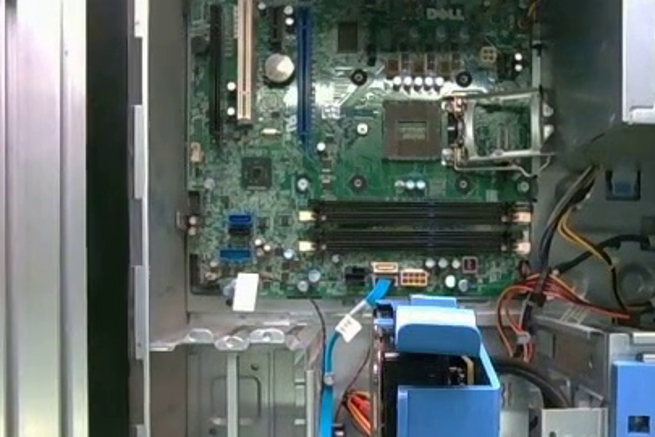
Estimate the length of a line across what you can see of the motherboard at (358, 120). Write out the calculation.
Physical size ~ 24.6 cm
Endpoints: (188, 120), (542, 120)
Size in pixels = 542 - 188 = 354 px
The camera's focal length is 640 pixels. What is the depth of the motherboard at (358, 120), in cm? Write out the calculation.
Depth = focal length * physical size / size in pixels = 640 * 24.6 / 354 = 44.5 cm
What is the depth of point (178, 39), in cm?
43.0
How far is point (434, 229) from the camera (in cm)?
45.3
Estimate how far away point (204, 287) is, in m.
0.45
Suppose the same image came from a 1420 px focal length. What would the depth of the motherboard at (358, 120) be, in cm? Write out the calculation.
Depth = focal length * physical size / size in pixels = 1420 * 24.6 / 354 = 98.7 cm
